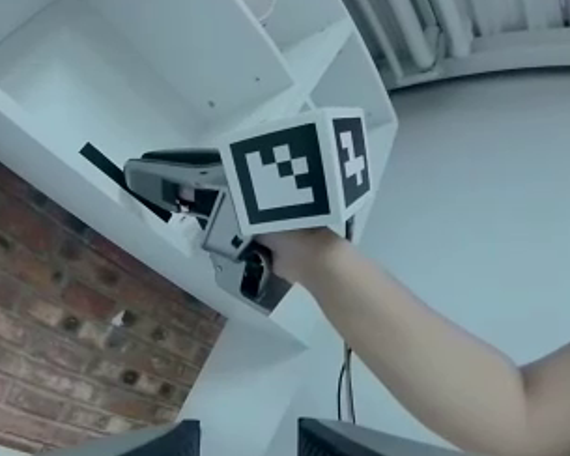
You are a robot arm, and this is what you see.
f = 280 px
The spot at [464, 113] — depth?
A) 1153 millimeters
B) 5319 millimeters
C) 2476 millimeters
A
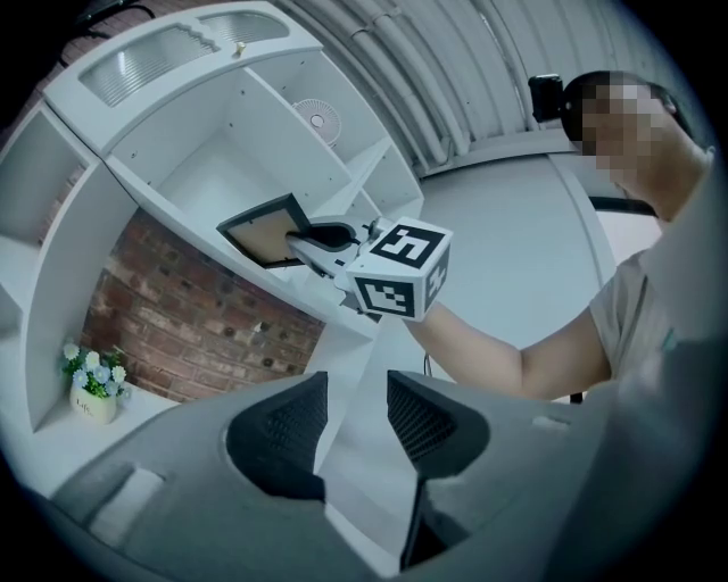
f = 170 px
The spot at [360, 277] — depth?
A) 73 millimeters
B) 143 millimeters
B
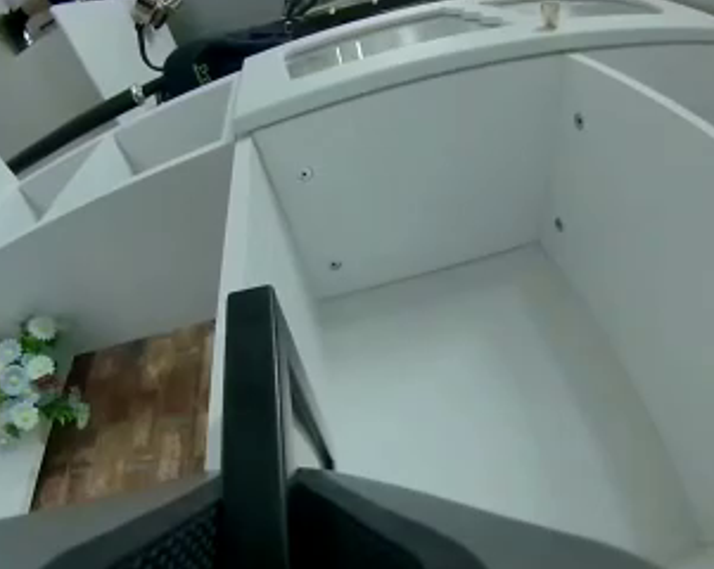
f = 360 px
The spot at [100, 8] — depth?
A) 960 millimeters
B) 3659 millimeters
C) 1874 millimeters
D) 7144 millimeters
A
